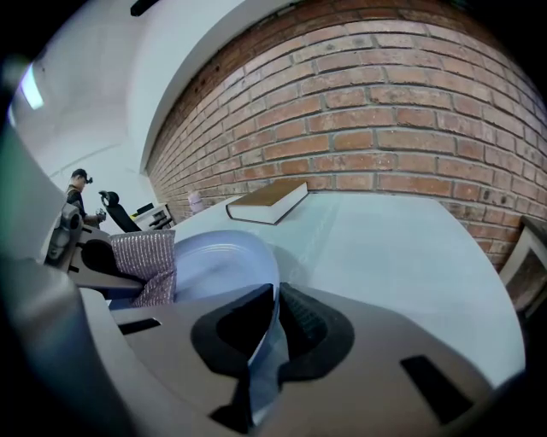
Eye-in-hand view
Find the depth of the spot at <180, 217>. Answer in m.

about 1.338 meters

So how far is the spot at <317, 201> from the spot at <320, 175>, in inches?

about 4.0 inches

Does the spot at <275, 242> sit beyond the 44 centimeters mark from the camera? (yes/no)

no

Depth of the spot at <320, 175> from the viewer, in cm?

about 38.0 centimeters

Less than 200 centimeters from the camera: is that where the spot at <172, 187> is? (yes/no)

yes

